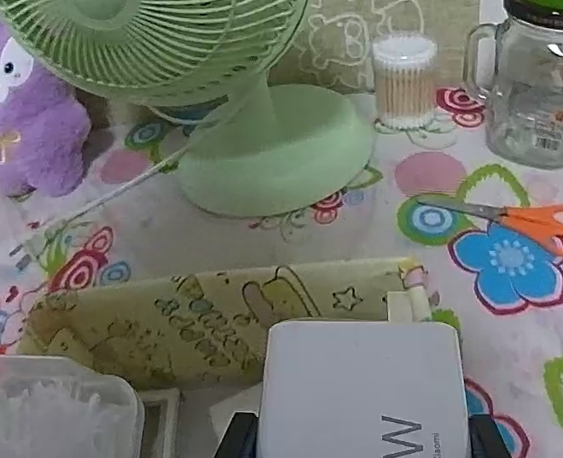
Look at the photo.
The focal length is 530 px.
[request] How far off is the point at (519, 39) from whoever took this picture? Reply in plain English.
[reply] In camera coordinates, the point at (519, 39) has a depth of 332 mm.
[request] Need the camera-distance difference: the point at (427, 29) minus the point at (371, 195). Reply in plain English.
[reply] Seen from the camera, the point at (427, 29) lies further off than the point at (371, 195) by about 66 mm.
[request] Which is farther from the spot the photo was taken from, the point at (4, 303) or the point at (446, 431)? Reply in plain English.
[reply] Comparing the point at (4, 303) with the point at (446, 431), the object at greater depth is the point at (4, 303).
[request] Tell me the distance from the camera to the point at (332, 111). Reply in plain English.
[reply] Relative to the camera, the point at (332, 111) sits at a depth of 458 mm.
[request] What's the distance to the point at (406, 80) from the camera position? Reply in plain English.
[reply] The camera is separated from the point at (406, 80) by 419 mm.
